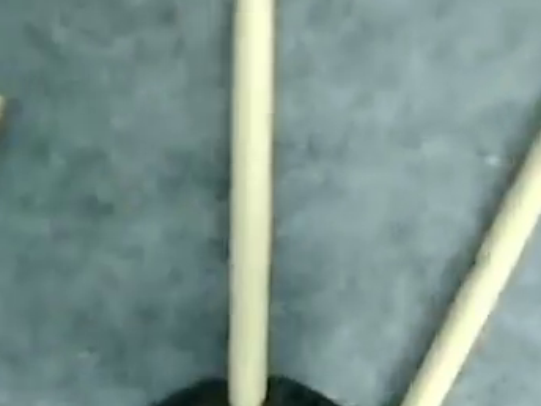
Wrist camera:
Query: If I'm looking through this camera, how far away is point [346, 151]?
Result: Around 12.4 centimeters.
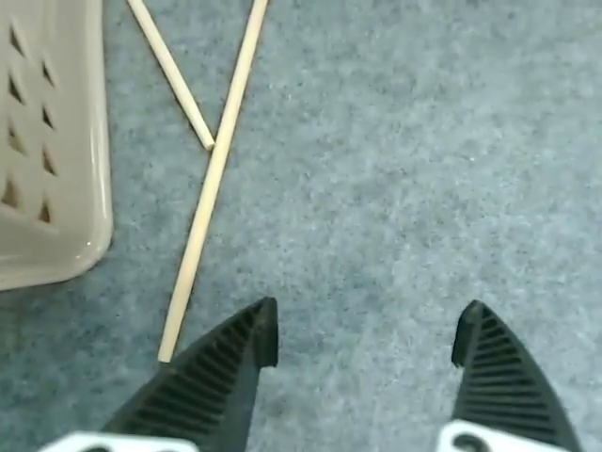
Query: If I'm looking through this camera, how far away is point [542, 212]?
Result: Around 16.8 centimeters.
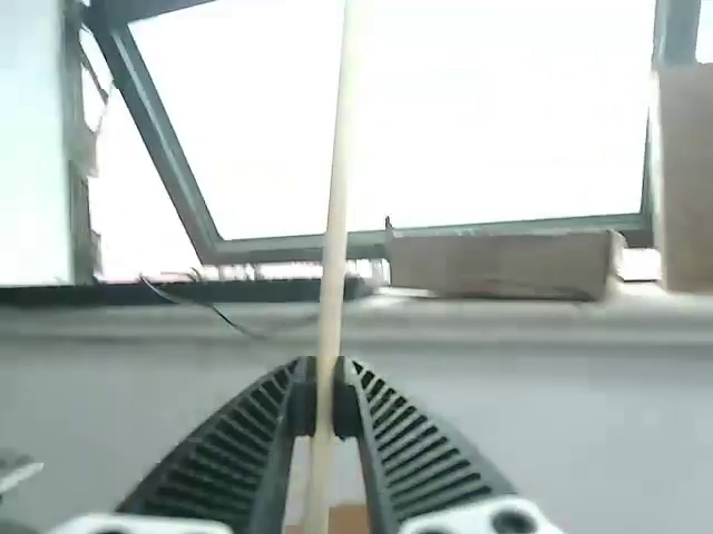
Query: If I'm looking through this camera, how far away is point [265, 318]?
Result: Around 52.0 centimeters.
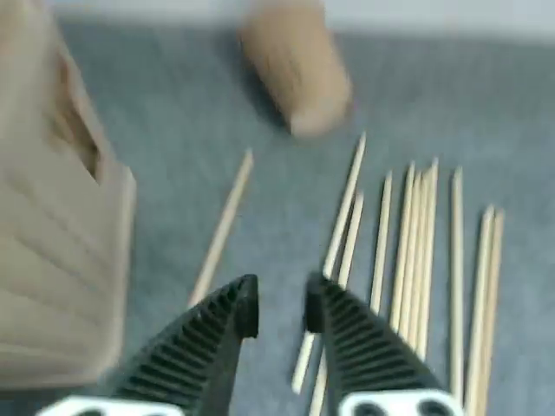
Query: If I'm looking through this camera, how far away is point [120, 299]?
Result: Around 24.3 centimeters.
